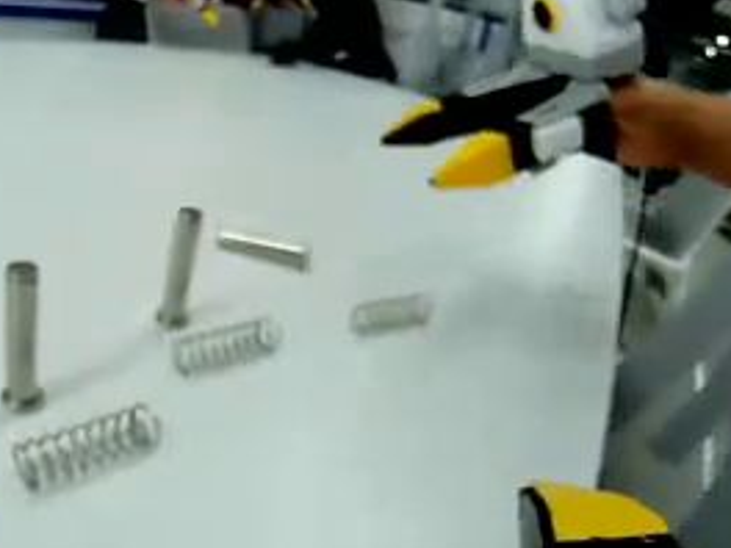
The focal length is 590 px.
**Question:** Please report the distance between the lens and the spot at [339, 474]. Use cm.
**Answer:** Roughly 22.0 cm from the viewpoint.

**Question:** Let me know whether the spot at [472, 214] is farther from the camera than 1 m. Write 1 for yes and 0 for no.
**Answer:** 0

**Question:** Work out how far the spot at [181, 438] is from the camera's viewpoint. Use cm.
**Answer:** 20.9 cm from the camera.

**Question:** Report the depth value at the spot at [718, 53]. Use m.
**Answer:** Depth: 3.610 m.

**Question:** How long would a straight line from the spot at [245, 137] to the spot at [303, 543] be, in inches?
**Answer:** About 22.1 in.

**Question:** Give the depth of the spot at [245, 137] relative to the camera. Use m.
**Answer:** It's roughly 0.668 m from the lens.

